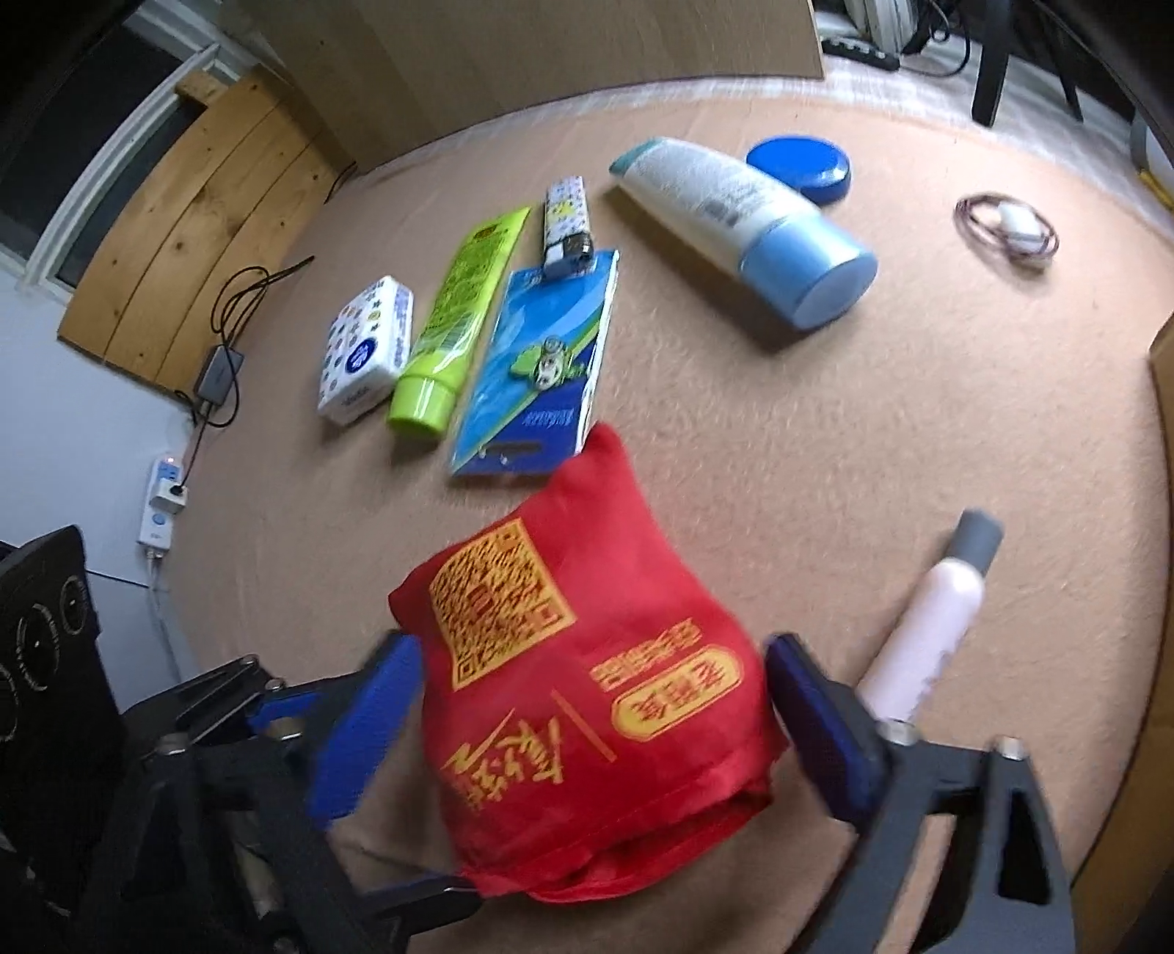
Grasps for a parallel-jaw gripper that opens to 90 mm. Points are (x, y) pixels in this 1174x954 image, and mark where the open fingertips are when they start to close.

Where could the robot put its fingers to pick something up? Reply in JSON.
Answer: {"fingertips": [[633, 257], [789, 179]]}

